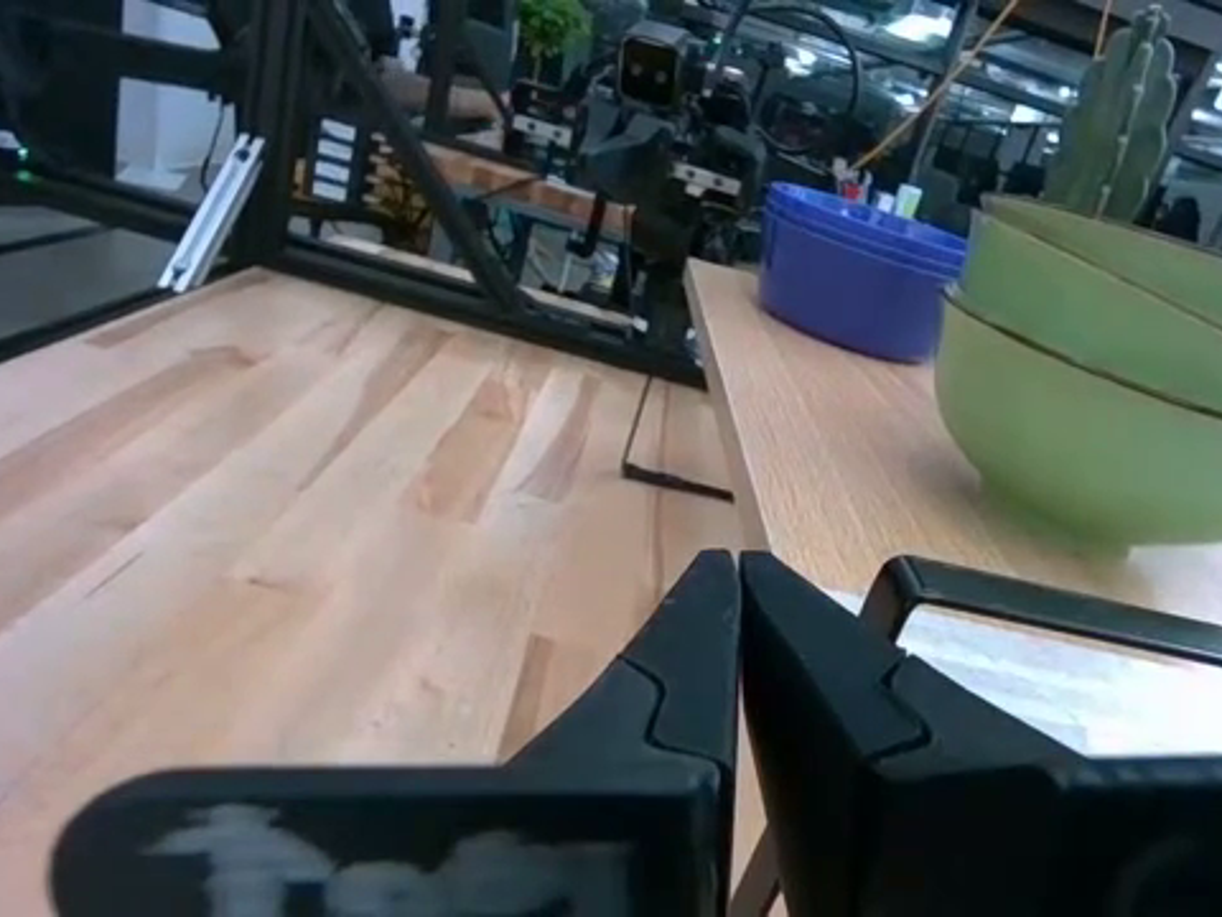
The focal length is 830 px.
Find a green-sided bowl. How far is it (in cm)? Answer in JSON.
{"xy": [1050, 296], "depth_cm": 20.7}
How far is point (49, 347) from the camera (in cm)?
48.1
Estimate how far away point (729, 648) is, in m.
0.077
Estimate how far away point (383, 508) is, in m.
0.431
